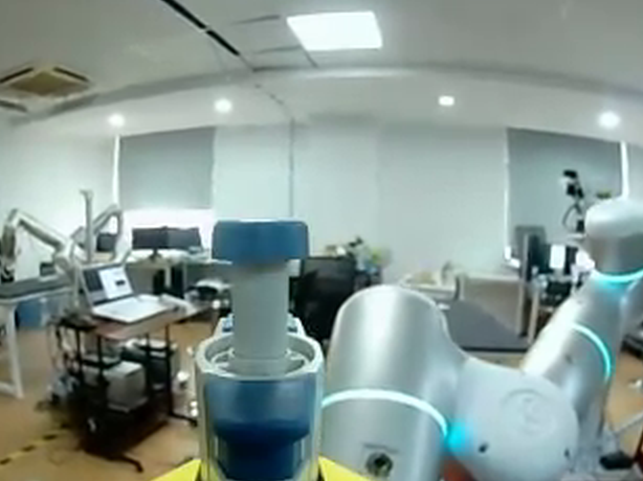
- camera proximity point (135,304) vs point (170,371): Point (135,304).
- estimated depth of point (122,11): 2.41 m.
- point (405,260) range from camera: 5.23 m.
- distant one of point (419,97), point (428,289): Point (419,97).
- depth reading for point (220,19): 2.74 m.
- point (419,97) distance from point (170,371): 3.43 m.
